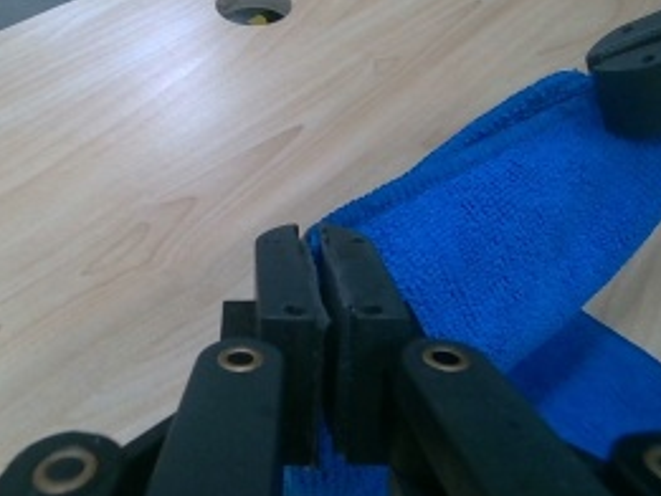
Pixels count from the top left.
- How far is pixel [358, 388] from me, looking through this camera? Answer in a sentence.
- Relative to the camera, pixel [358, 388] sits at a depth of 7.8 centimeters.
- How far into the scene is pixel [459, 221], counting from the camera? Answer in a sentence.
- The range from the camera to pixel [459, 221] is 12.0 centimeters.
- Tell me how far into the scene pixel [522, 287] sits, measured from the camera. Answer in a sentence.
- Pixel [522, 287] is at a depth of 12.7 centimeters.
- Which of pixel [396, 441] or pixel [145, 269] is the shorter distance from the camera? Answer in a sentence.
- In the depth comparison of pixel [396, 441] and pixel [145, 269], the closer one is pixel [396, 441].
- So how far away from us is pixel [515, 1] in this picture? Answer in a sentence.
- The estimated depth of pixel [515, 1] from the camera is 38.2 centimeters.
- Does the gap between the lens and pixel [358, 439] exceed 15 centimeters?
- no
